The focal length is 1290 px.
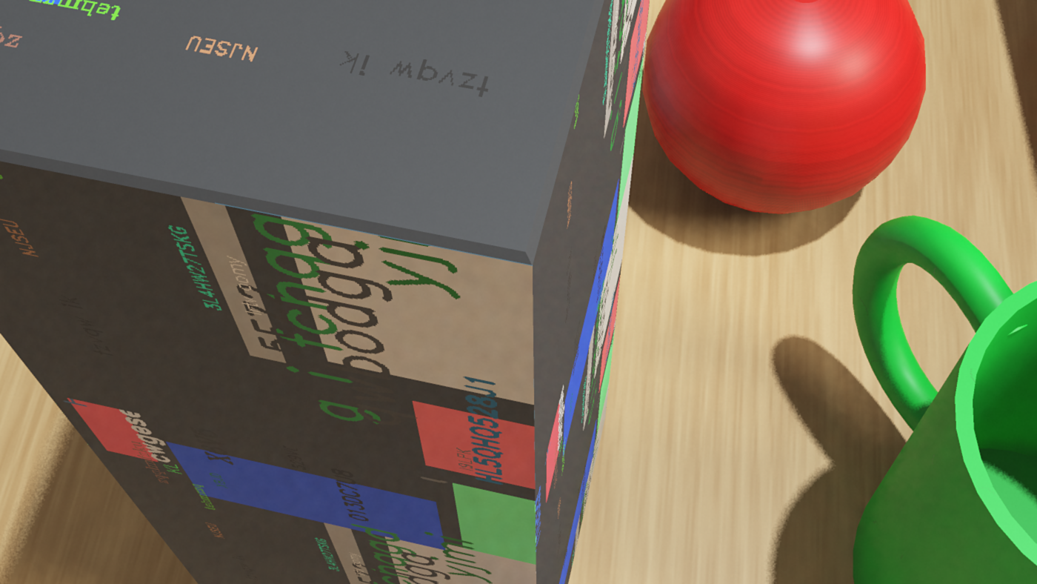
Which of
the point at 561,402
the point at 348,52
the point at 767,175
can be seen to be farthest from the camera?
the point at 767,175

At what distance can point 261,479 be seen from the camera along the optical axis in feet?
0.59

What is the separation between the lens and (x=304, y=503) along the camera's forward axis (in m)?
0.19

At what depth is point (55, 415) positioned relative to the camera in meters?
0.32

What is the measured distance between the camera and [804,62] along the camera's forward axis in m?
0.29

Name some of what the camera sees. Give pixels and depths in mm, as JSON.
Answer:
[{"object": "mug", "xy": [941, 462], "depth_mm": 233}]

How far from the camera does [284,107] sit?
0.12 meters

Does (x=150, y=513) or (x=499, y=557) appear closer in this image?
(x=499, y=557)

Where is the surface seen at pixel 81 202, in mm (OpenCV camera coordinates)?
(-41, -8, 121)

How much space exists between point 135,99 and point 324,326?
0.03 metres

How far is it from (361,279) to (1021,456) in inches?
9.20

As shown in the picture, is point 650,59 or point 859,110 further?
point 650,59

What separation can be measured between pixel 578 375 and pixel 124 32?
92 mm

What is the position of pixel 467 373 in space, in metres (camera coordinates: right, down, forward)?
(-0.005, 0.009, 0.134)

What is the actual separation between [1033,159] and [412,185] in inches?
11.22

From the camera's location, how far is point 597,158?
154 millimetres

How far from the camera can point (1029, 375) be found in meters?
0.27

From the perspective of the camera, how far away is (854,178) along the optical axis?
0.31 m
